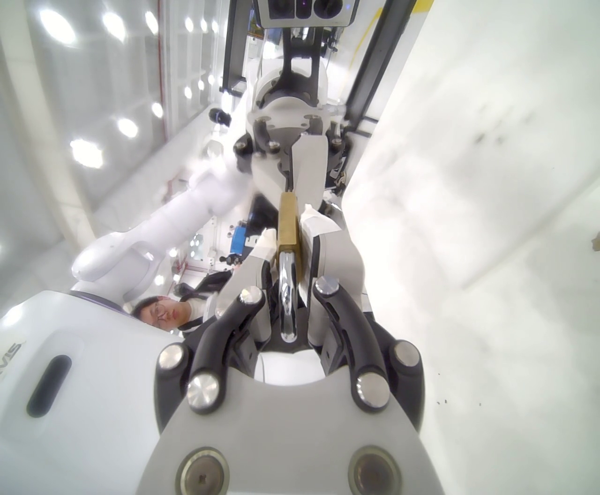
The nearer to the camera, of the shackle seen at column 287, row 305 and point column 116, row 414, is the shackle seen at column 287, row 305.
The camera sees the lock seen at column 287, row 221 at a depth of 11.4 cm.
Along the camera's viewing axis, point column 314, row 238 is 9.4 cm out.
By my estimate, point column 318, row 178 is 16.2 cm from the camera.
